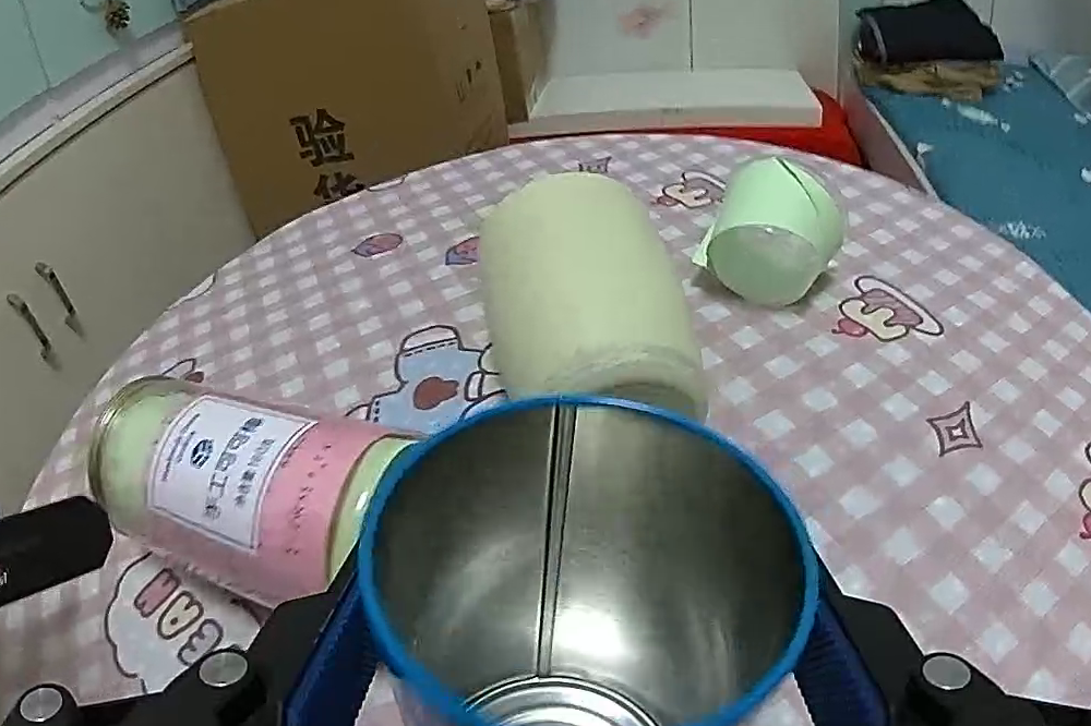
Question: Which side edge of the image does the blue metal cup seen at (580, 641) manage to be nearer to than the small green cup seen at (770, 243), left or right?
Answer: left

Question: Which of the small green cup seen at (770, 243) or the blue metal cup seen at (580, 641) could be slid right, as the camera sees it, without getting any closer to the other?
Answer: the small green cup

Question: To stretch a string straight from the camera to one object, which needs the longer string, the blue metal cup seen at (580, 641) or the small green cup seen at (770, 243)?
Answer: the small green cup

